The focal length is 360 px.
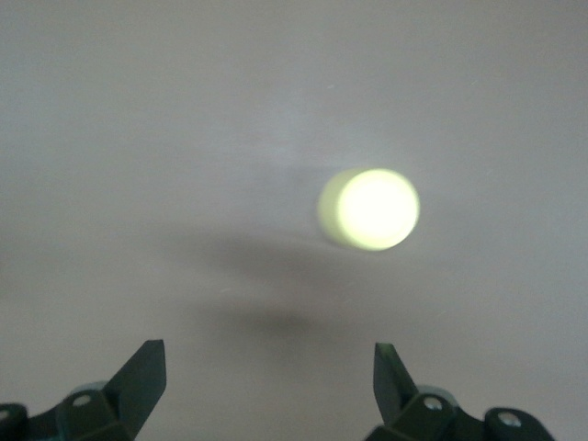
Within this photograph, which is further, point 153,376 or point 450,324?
point 450,324

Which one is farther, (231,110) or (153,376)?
(231,110)

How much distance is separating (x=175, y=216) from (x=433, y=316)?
0.257 meters

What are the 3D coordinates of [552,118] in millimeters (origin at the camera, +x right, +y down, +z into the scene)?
(233, -94, 320)

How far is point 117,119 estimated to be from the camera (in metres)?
0.324

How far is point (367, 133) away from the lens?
12.70 inches

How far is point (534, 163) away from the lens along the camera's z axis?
32.2 centimetres

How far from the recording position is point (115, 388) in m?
0.114

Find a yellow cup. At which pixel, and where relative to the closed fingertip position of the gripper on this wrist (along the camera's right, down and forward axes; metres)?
(369,209), offset (0.061, -0.068, 0.081)

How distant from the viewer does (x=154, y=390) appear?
13.8 cm

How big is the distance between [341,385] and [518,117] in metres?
0.296

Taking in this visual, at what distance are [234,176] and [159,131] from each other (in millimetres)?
80

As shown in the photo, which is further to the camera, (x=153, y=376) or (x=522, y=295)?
(x=522, y=295)

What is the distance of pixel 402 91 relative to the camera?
12.61 inches

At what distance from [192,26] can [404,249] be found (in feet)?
0.919

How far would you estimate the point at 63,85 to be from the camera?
0.322 m

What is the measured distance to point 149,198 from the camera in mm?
327

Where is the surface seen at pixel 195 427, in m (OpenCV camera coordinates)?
(-0.096, 0.196, 0.336)
